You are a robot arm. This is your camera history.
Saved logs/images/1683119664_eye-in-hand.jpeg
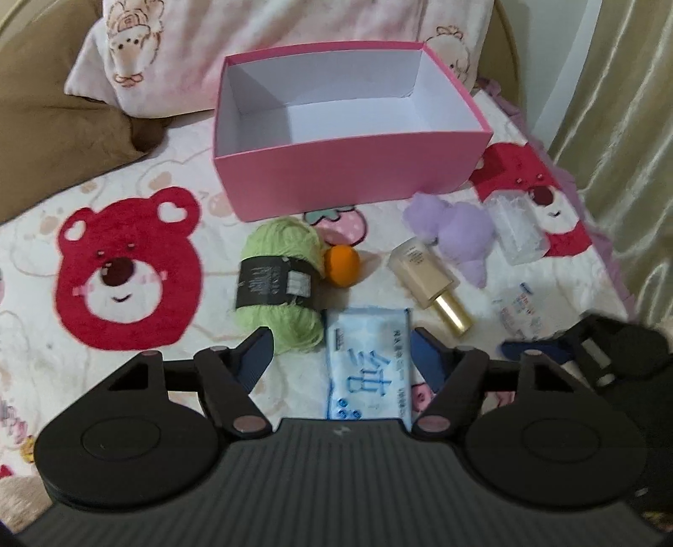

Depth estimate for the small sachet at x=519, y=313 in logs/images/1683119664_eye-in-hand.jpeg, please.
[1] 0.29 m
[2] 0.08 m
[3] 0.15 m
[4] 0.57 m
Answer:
1
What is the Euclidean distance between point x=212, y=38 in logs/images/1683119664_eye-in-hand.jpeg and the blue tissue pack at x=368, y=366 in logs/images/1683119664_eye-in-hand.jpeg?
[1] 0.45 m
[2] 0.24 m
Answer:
1
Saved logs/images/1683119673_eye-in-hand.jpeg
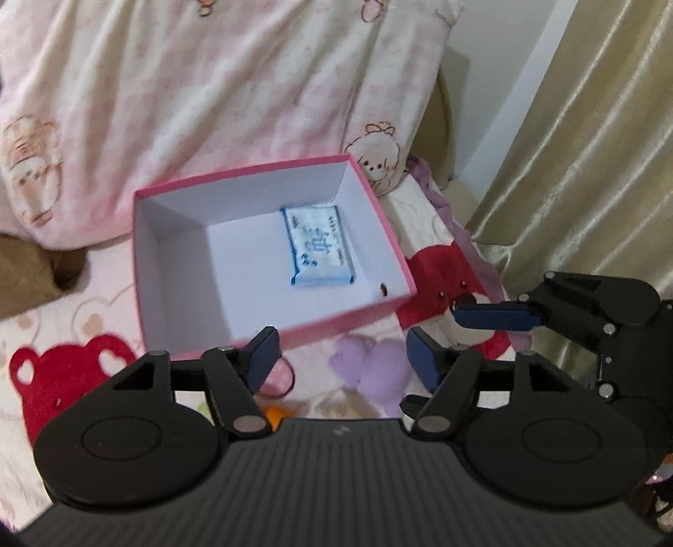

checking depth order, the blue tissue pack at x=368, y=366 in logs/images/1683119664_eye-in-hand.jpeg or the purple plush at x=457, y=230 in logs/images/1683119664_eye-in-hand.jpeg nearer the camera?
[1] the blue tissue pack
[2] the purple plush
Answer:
1
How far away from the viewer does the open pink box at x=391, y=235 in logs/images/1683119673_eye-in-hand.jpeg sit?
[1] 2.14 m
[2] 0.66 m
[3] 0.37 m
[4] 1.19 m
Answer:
3
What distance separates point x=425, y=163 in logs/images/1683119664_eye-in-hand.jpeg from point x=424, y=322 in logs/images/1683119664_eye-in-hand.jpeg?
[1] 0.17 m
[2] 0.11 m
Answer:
1
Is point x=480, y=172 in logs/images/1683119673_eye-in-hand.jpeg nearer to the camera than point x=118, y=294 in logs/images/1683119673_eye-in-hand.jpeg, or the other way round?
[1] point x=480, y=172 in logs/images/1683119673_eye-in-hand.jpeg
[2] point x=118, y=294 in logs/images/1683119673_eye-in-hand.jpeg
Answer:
2
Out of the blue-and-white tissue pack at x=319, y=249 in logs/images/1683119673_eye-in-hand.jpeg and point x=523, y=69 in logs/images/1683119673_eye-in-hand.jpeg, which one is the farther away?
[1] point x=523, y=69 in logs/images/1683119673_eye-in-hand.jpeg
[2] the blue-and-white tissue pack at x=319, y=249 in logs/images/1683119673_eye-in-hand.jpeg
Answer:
1
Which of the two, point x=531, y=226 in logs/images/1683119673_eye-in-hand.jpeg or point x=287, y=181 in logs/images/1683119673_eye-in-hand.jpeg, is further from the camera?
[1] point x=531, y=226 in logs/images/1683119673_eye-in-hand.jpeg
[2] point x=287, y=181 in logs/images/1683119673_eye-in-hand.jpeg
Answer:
1
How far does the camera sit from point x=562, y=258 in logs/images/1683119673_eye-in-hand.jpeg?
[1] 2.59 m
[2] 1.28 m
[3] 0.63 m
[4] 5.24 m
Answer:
3
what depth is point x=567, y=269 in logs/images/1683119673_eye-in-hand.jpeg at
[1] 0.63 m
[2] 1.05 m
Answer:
1
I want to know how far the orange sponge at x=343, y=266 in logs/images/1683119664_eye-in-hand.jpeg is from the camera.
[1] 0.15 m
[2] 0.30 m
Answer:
2
